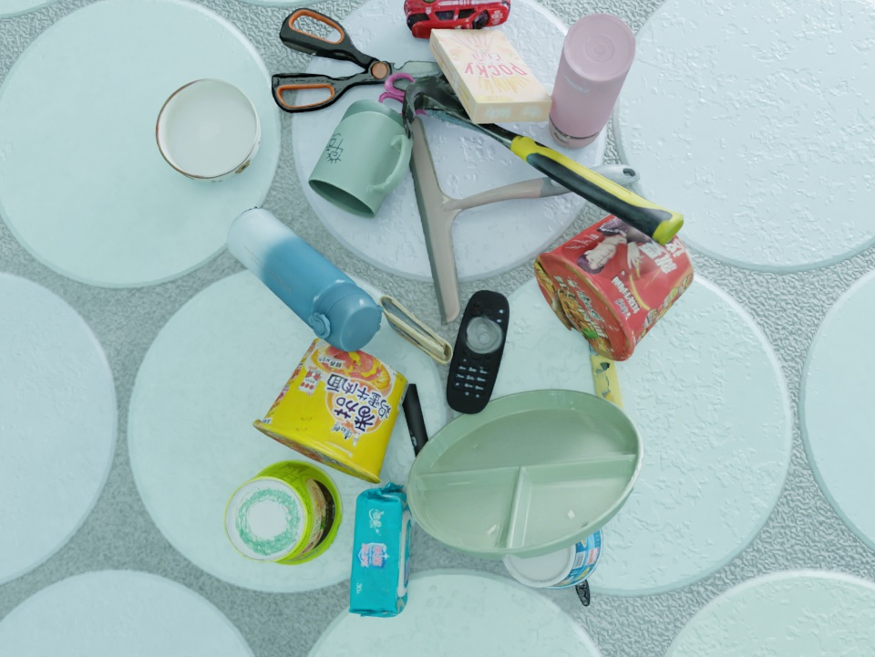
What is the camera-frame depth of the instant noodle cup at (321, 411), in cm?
85.1
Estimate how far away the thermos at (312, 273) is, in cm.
84.9
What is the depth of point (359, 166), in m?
0.85
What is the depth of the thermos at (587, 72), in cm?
84.3
